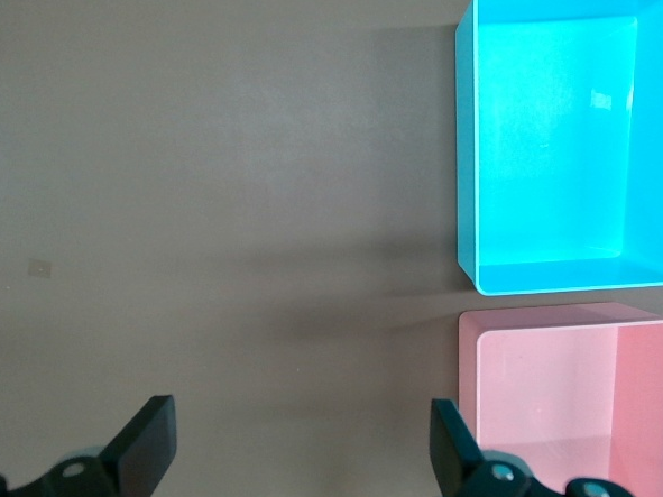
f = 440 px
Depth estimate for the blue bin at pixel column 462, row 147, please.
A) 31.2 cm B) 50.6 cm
B)
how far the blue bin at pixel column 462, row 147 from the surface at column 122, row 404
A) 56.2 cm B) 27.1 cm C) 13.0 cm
A)
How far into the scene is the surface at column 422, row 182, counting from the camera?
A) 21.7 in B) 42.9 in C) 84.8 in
A)
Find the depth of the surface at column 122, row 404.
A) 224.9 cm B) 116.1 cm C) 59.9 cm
C)
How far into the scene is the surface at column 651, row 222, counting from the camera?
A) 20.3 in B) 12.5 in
A)
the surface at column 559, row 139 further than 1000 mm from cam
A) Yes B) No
B)
